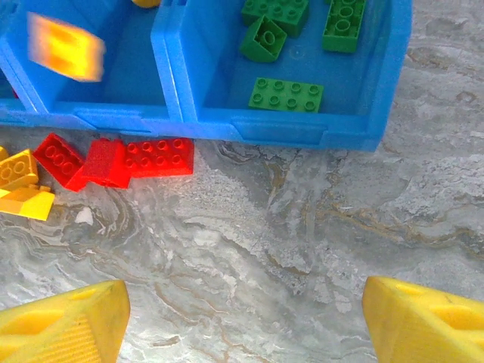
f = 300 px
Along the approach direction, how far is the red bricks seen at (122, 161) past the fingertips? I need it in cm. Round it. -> 20 centimeters.
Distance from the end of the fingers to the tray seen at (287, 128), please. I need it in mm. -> 156 millimeters.
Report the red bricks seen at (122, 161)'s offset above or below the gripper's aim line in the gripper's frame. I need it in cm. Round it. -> Down by 3 centimeters.
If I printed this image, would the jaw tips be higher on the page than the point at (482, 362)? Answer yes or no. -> Yes.
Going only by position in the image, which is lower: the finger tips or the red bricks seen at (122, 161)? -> The finger tips.
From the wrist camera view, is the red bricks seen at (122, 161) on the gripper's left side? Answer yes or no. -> Yes.
